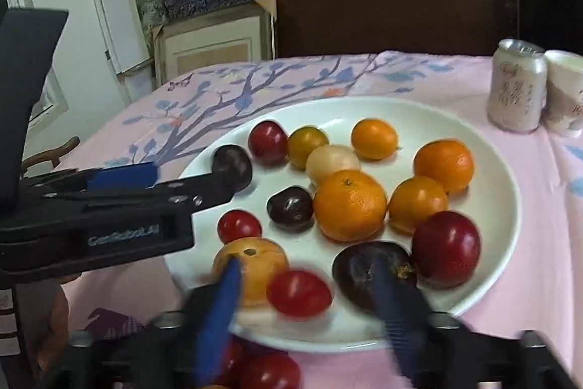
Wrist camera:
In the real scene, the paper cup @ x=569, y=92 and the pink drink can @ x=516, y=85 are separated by 67 mm, point to point.
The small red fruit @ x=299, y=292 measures 31 mm across.
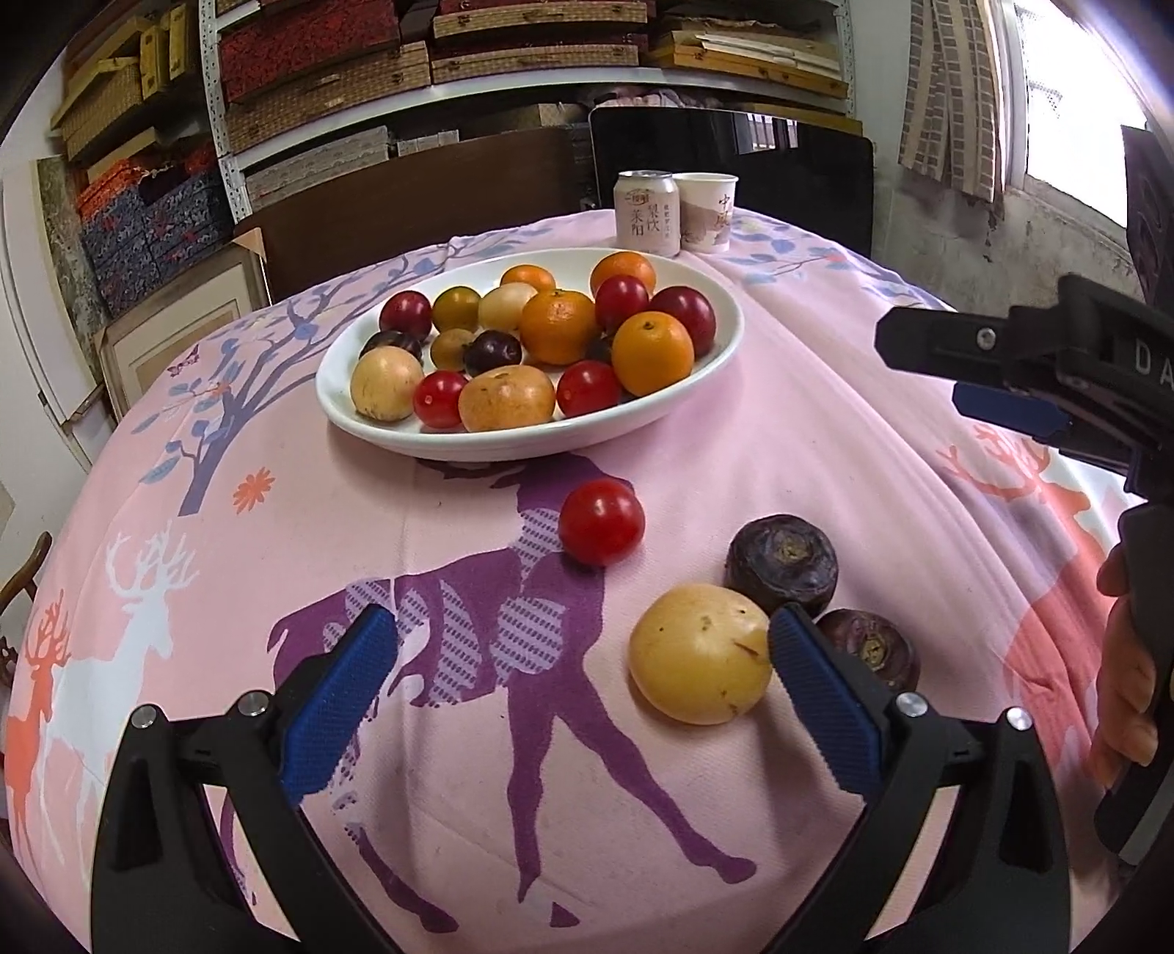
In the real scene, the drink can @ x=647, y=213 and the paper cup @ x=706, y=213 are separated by 69 mm, point to point.
